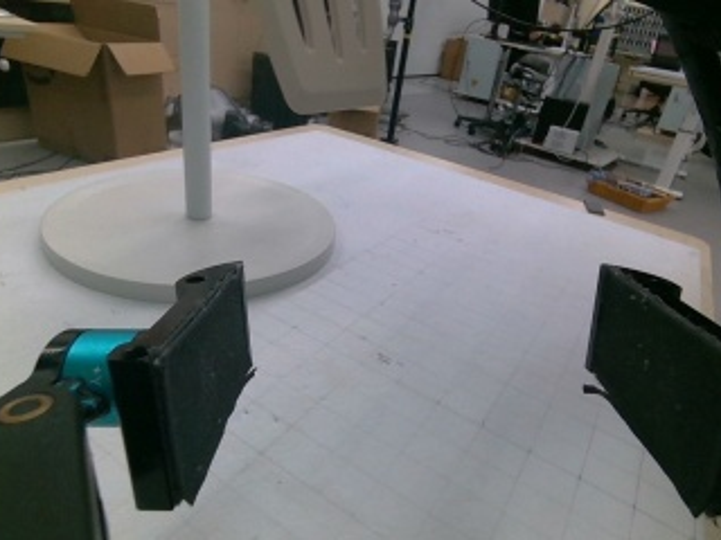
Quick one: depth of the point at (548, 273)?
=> The depth is 40 cm.
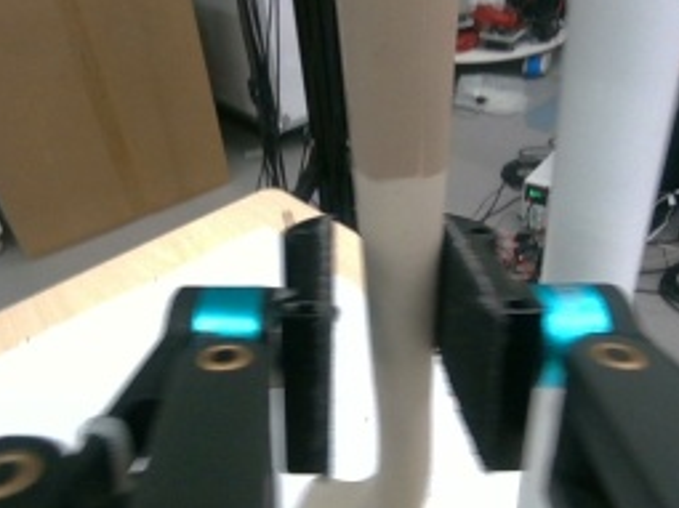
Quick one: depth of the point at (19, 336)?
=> The depth is 54 cm.
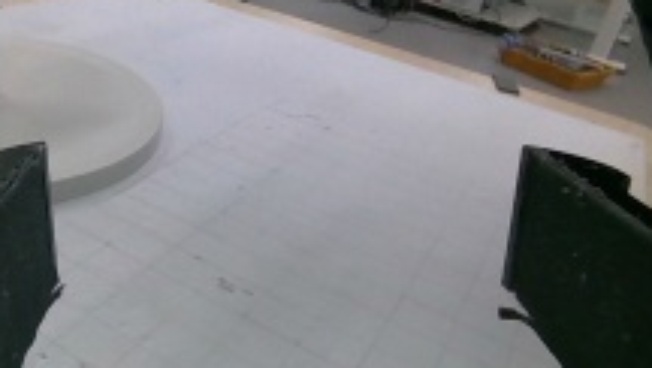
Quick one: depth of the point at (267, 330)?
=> The depth is 26 cm.
